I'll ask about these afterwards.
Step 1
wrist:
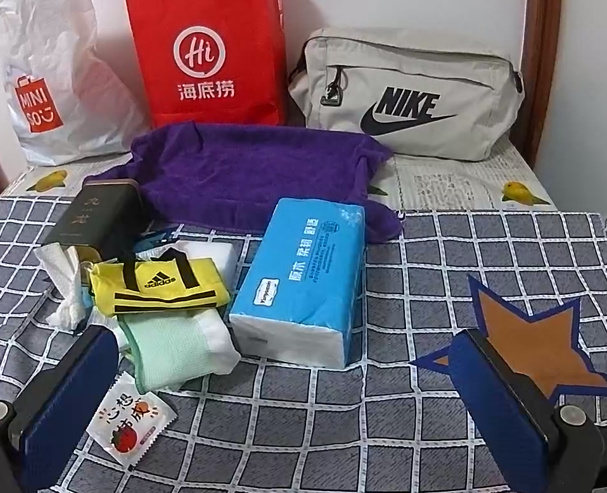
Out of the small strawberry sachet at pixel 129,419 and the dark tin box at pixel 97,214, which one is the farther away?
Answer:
the dark tin box
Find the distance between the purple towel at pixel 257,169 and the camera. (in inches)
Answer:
21.3 inches
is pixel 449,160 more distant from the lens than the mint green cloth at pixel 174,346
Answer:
yes
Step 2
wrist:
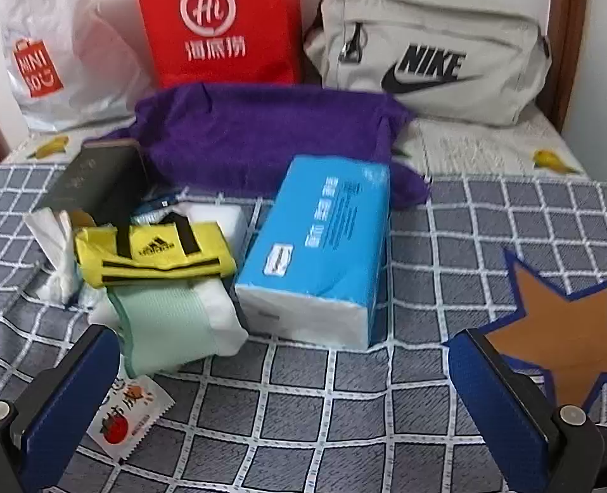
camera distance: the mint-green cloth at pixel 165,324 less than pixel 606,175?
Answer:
yes
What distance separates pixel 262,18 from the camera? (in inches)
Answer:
18.7 inches
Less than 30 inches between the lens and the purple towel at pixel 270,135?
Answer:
yes
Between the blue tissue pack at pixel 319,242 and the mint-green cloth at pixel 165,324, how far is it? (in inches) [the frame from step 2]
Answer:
4.5 inches
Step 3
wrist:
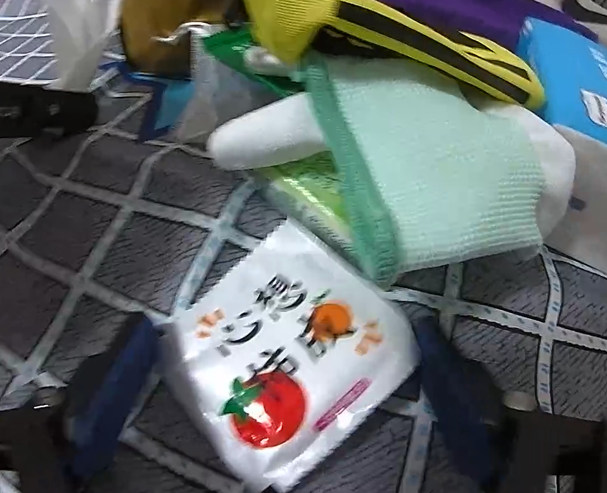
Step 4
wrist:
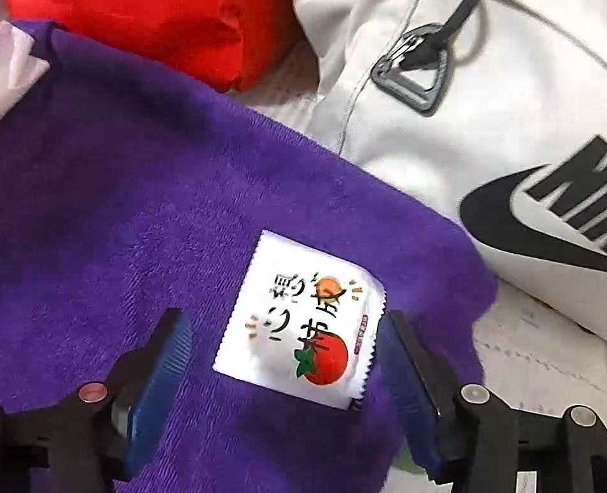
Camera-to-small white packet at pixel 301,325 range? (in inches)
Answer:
6.4 inches
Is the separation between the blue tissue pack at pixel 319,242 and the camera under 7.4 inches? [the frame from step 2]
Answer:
no
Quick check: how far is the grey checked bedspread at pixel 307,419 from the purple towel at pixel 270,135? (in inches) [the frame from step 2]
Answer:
14.1 inches
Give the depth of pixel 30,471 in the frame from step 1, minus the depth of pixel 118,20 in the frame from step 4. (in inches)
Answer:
-5.0 inches
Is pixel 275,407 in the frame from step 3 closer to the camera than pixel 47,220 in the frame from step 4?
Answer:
yes
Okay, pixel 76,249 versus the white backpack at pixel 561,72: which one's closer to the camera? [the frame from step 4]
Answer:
the white backpack at pixel 561,72
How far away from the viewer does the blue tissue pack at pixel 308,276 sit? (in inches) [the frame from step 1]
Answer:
12.2 inches
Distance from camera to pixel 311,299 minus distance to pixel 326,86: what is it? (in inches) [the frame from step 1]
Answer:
-10.3 inches
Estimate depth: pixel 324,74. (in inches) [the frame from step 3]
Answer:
4.0 inches
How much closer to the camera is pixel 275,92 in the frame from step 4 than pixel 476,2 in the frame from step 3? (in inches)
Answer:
4.2 inches
